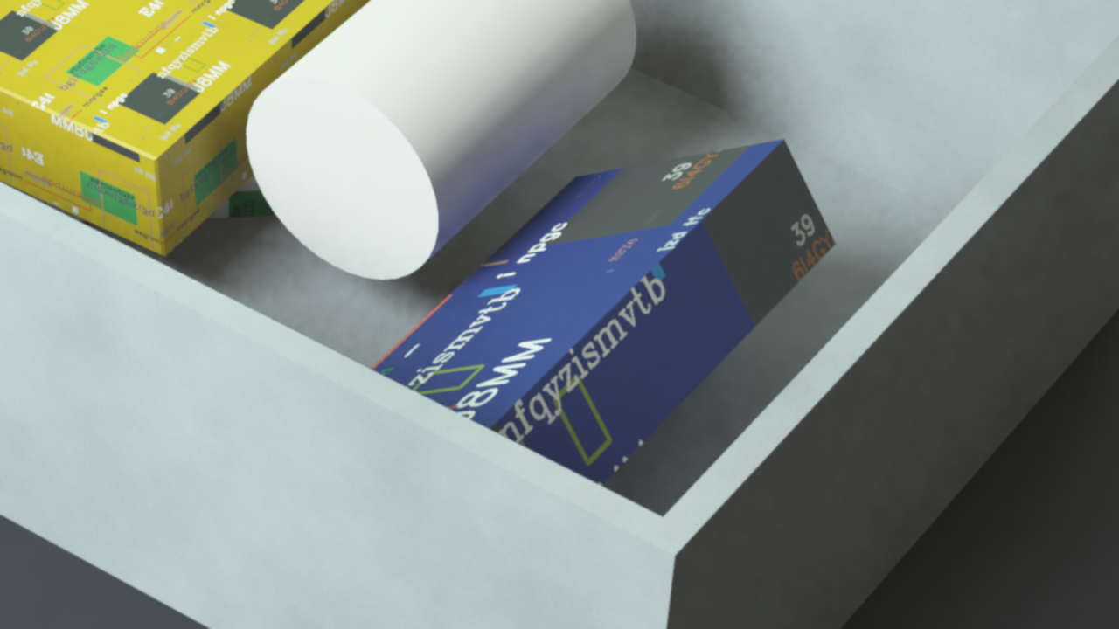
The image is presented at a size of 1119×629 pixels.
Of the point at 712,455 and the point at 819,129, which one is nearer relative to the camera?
the point at 712,455

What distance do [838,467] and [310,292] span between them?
0.737 ft

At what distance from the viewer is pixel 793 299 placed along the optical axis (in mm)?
1321

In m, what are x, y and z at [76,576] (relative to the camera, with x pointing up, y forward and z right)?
(-0.076, 1.215, -0.141)

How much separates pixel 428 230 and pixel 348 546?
13.6cm

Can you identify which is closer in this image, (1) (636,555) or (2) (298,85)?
(1) (636,555)

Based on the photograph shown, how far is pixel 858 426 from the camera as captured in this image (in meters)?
1.15

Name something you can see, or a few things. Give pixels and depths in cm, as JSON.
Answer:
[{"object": "mug", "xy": [427, 119], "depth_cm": 123.6}]

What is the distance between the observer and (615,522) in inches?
42.34

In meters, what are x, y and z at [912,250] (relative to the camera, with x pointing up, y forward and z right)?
(0.021, 1.343, 0.114)

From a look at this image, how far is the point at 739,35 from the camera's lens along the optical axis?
1.37 m

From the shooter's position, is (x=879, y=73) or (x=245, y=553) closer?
(x=245, y=553)

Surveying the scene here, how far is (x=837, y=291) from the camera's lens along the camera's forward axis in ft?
4.35

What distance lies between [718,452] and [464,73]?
0.454ft

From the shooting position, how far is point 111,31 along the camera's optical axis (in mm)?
1293

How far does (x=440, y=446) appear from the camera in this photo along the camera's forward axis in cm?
109.8

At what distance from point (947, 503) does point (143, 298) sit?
0.27 metres

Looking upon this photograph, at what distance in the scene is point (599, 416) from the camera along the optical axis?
3.875 ft
